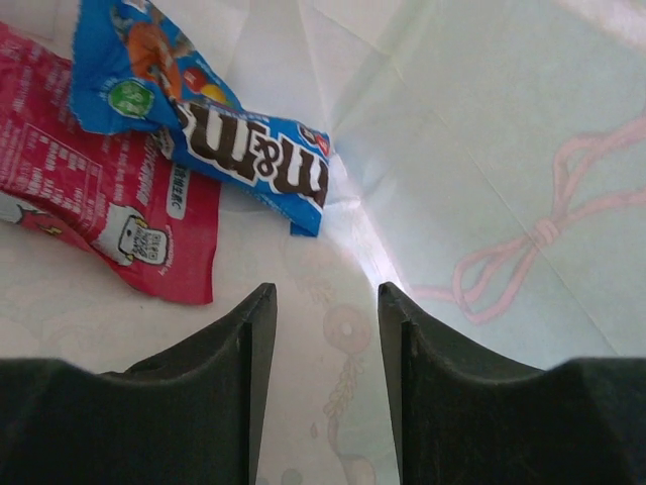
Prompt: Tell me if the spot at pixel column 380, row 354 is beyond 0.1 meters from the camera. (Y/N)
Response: Y

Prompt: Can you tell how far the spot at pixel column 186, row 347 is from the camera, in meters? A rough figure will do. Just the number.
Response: 0.09

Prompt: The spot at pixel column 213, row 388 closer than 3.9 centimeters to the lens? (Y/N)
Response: N

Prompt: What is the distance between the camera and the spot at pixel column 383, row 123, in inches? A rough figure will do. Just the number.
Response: 11

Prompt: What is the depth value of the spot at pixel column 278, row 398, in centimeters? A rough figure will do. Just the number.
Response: 18

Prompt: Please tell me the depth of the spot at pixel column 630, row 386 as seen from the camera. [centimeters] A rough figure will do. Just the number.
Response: 3

